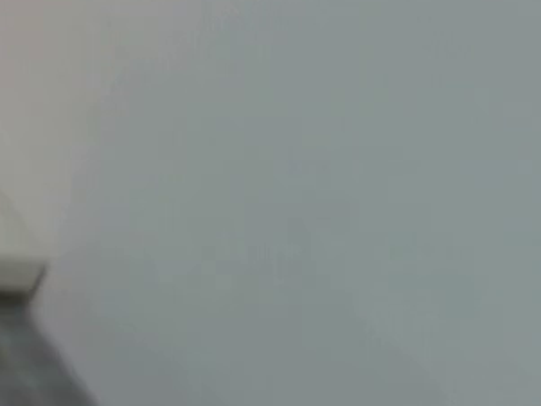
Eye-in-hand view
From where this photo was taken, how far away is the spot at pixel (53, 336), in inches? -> The spot at pixel (53, 336) appears at a camera distance of 34.9 in.
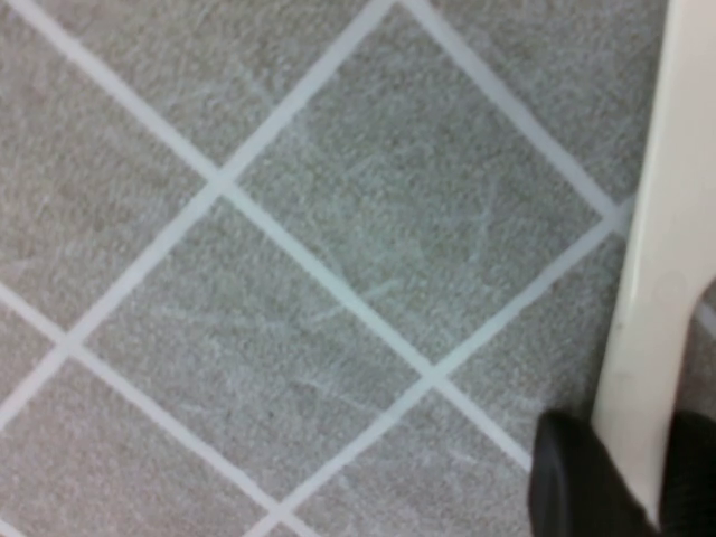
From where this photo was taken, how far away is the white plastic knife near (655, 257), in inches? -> The white plastic knife near (655, 257) appears at a camera distance of 4.2 in.
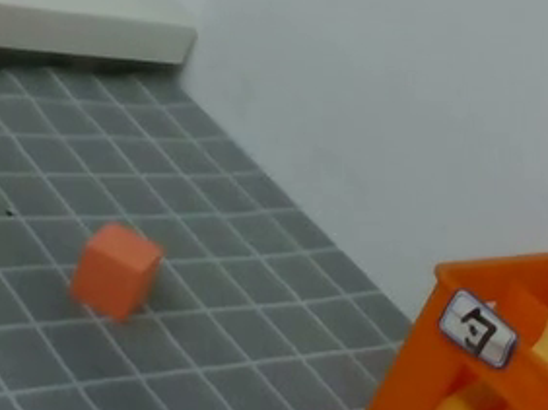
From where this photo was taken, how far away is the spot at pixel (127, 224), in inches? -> The spot at pixel (127, 224) appears at a camera distance of 28.5 in.
